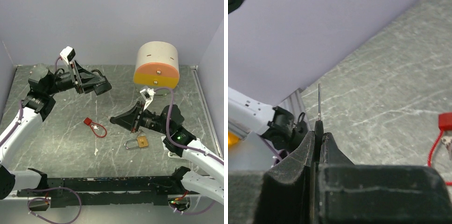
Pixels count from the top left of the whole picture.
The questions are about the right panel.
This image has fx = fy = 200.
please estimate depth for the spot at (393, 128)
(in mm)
474
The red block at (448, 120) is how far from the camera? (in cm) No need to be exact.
40
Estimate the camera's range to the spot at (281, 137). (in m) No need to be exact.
0.49
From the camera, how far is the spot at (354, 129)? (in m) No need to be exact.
0.54
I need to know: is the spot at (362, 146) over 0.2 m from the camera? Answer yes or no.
yes
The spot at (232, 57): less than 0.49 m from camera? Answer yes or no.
no
